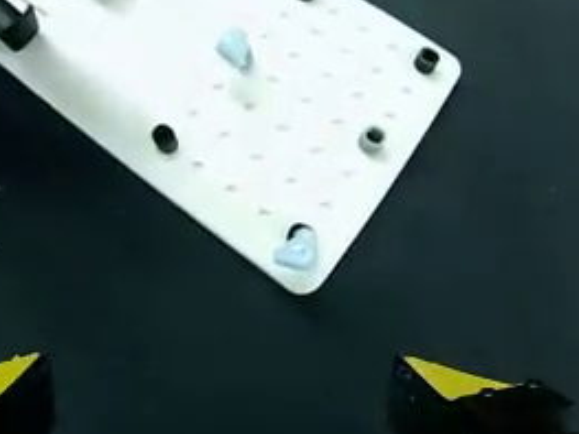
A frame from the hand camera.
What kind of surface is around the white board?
A plain, dark surface
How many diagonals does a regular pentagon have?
Five diagonals
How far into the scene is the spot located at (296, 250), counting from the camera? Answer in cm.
~17.8 cm
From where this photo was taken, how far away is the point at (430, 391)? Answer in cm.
~8.8 cm
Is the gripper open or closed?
The gripper is open.
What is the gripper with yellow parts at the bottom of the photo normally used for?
Grasping and moving objects
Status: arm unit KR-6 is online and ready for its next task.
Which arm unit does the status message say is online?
The arm unit that is online is KR-6.
